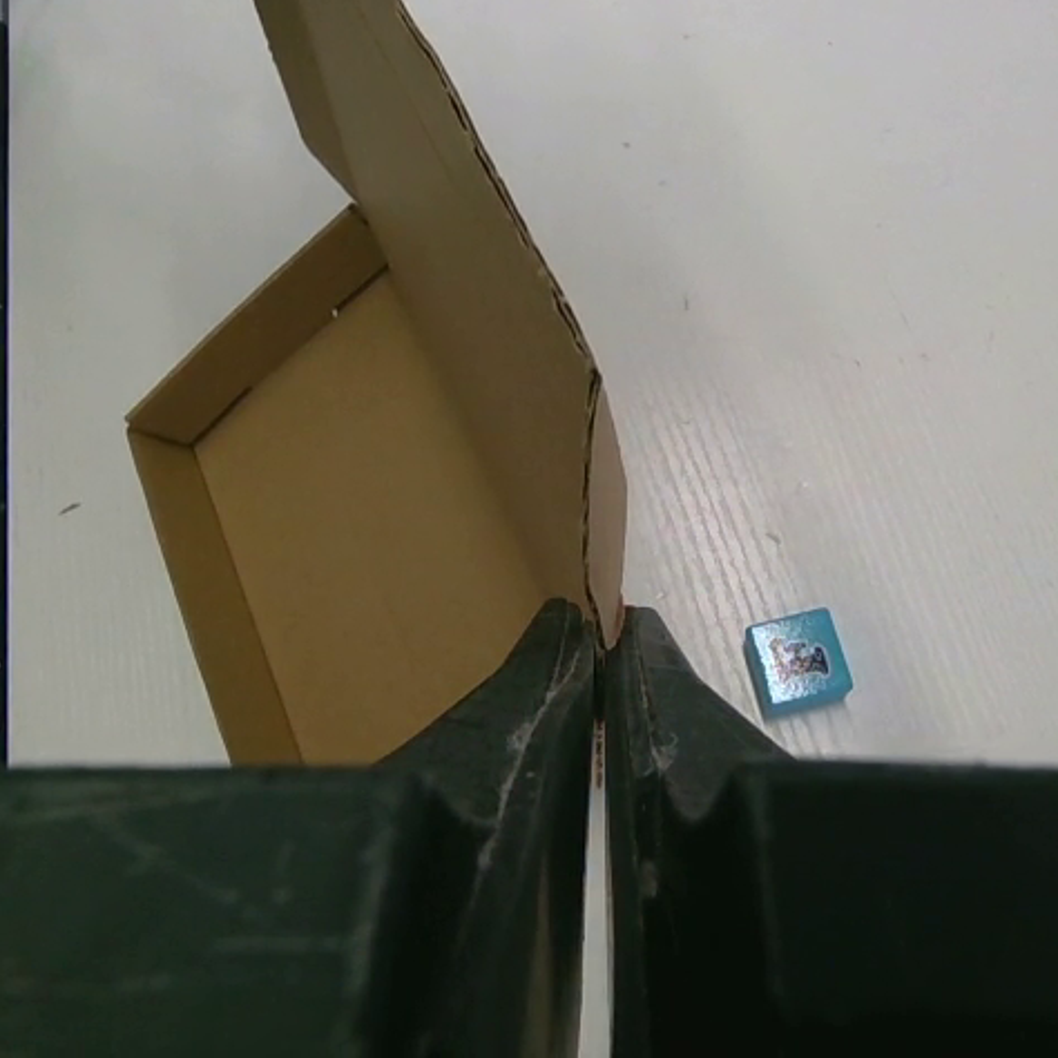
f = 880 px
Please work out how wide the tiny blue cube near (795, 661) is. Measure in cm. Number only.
3.2
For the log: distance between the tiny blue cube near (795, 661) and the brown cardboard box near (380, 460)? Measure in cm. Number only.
16.8
